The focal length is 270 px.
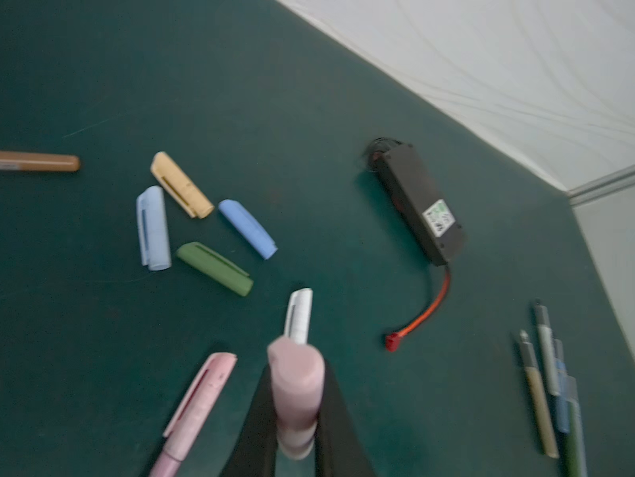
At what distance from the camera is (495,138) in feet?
1.888

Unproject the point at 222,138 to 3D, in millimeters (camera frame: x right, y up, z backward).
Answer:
(-91, 89, -244)

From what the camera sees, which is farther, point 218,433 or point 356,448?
point 218,433

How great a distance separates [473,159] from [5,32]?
61.3 centimetres

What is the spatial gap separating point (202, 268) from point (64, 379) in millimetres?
93

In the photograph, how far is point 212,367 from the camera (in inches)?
6.72

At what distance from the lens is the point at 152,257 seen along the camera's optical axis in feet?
0.564

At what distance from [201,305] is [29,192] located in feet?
0.426

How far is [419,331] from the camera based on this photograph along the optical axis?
11.55 inches

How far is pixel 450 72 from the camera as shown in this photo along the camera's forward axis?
46.3 centimetres

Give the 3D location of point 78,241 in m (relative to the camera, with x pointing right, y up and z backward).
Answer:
(-0.156, -0.002, -0.159)

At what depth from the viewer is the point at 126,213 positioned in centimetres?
17.9

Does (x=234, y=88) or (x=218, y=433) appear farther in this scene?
(x=234, y=88)

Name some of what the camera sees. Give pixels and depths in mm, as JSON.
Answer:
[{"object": "white cap", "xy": [300, 316], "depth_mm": 215}, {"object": "pale blue cap", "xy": [153, 227], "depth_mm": 177}, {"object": "tan cap", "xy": [181, 184], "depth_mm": 197}, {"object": "matching pink cap", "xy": [296, 384], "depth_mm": 72}, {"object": "green cap", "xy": [214, 268], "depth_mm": 191}]

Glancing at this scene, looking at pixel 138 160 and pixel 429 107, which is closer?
pixel 138 160

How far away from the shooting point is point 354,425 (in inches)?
8.73

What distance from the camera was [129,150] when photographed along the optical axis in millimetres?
194

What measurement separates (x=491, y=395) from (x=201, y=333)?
31.7cm
